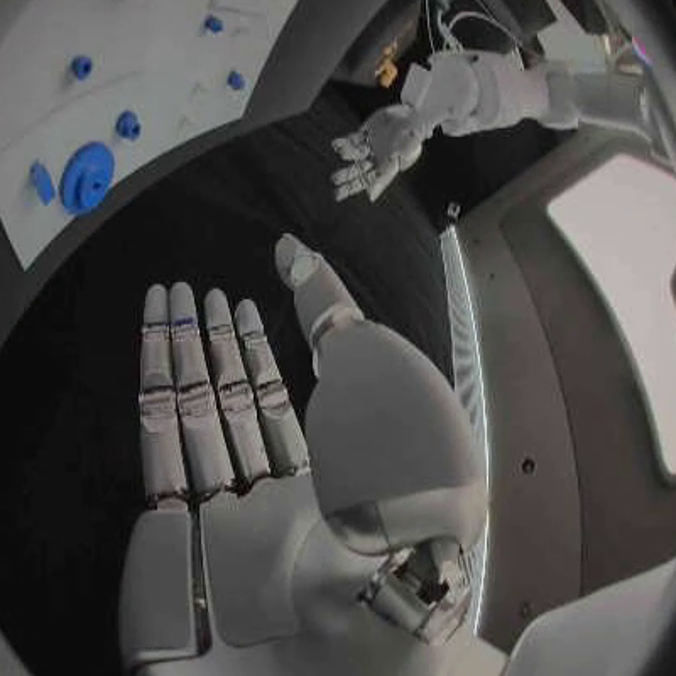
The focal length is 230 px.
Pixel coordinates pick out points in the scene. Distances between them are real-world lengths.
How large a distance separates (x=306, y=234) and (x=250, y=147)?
0.445 metres

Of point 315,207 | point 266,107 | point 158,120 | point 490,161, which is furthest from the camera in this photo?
point 490,161

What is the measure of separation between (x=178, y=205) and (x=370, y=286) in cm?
91.8

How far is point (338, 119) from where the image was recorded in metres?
1.676

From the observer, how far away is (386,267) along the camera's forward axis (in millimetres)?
1357

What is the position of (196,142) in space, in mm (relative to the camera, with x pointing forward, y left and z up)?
(263, 214, 249)

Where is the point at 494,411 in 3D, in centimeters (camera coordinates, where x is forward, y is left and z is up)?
(130.4, -104.8, -38.3)

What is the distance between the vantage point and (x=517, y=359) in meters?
1.301

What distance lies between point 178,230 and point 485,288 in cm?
218.3

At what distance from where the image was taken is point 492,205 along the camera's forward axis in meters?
2.091

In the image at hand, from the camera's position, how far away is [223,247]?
0.664 m

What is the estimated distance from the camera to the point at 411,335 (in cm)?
132.6

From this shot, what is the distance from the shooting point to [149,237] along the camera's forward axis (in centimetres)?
49.3

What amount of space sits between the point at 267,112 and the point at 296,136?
957 millimetres

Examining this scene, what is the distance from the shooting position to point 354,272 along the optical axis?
1.106 metres

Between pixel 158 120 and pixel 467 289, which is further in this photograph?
pixel 467 289

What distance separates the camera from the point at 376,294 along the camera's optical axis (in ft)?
3.900

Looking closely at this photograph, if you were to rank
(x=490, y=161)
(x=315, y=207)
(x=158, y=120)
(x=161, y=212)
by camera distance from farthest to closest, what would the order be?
1. (x=490, y=161)
2. (x=315, y=207)
3. (x=161, y=212)
4. (x=158, y=120)

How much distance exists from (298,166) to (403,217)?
1131 mm

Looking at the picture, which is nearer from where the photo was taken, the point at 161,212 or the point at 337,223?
the point at 161,212

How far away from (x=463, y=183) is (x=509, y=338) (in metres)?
1.604

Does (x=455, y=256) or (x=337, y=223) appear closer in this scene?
(x=337, y=223)

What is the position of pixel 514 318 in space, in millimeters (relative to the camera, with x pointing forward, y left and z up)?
(1446, -1337, 119)
